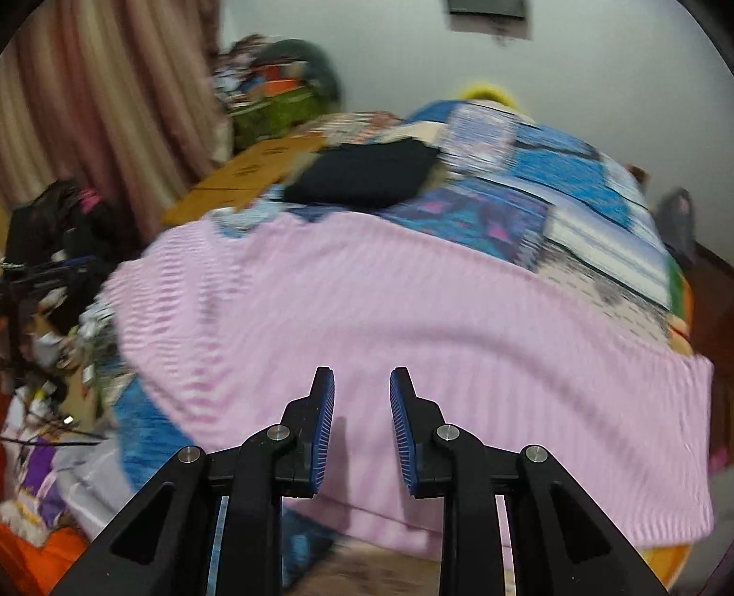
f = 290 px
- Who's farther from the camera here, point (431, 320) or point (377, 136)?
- Point (377, 136).
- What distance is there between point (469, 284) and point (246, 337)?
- 7.3 in or so.
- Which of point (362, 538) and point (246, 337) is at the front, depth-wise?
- Point (362, 538).
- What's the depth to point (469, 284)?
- I'd estimate 9.4 in.
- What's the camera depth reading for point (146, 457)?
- Point (146, 457) sits about 5.5 in away.
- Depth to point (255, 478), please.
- Estimated at 2.2 in.
